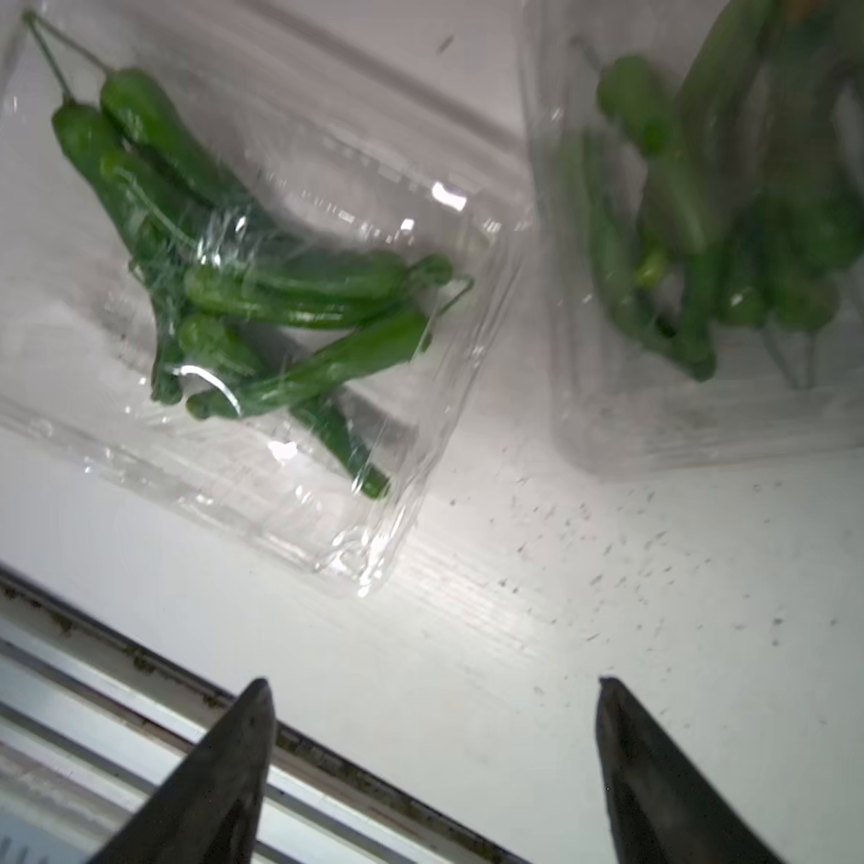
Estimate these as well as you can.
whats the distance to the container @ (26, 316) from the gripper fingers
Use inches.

9.4

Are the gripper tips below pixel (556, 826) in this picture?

no

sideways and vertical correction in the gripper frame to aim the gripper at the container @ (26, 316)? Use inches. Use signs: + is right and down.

-7.2, -1.3

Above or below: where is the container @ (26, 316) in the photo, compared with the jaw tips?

above

